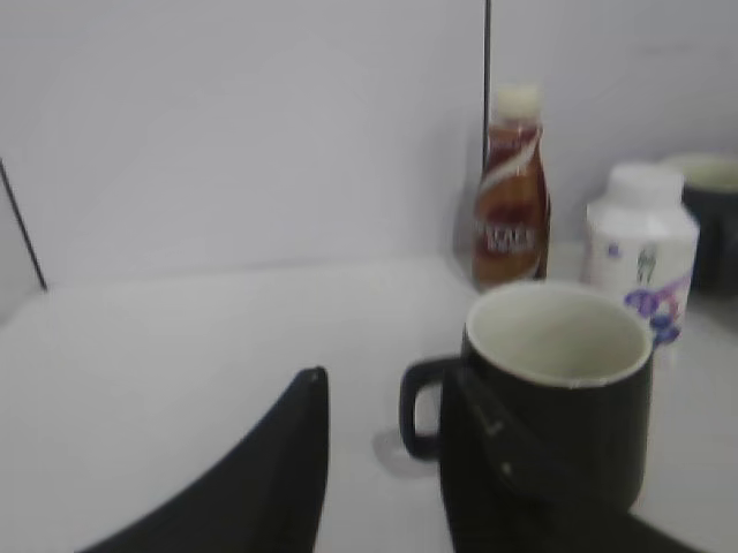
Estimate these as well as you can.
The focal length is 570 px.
Input: Measure the black cup located at (552, 399) to the point at (510, 175), straight line. Measure in centimetres.
Output: 20.9 centimetres
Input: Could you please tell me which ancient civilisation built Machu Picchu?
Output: The Inca
Input: Is the black cup located at (552, 399) more distant from the camera than 40 centimetres?
Output: nope
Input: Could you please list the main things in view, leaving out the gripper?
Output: Two dark mugs, a brown bottle, a white bottle
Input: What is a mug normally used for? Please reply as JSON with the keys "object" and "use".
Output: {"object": "mug", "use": "holding drinks such as coffee or tea"}
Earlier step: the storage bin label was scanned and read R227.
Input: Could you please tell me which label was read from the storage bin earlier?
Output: R227
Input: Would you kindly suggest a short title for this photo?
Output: Gripper Reaching Towards the Table
